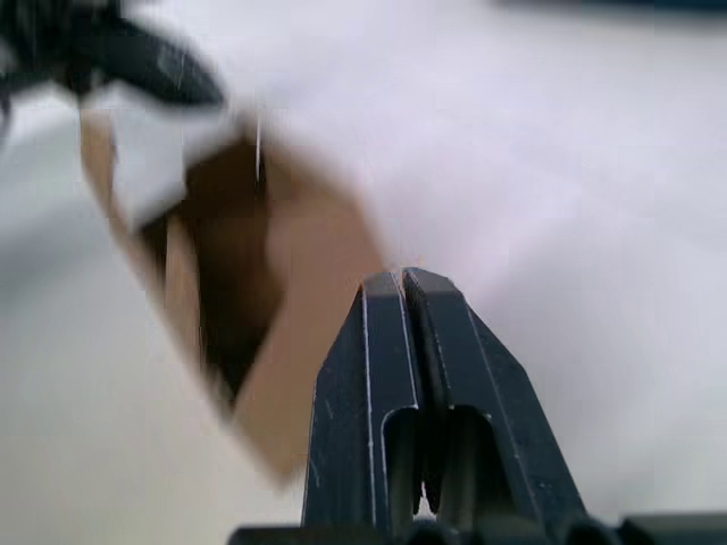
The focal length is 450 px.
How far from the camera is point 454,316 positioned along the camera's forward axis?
0.235ft

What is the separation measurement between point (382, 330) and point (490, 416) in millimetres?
20

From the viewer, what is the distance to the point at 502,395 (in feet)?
0.203

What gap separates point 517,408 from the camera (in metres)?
0.061

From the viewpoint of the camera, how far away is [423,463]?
65 millimetres

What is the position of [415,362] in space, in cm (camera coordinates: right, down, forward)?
(0.8, 1.4, 6.6)

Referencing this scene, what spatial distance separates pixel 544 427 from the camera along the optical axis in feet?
0.197

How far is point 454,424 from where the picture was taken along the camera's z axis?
61 mm

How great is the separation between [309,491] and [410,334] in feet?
0.090

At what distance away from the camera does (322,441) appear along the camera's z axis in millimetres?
58

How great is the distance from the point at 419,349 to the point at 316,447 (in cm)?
2.2

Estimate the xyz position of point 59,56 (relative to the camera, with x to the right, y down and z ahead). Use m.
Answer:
(-0.144, -0.101, 0.208)

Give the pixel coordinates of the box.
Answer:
(244,267)

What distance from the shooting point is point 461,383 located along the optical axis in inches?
2.43
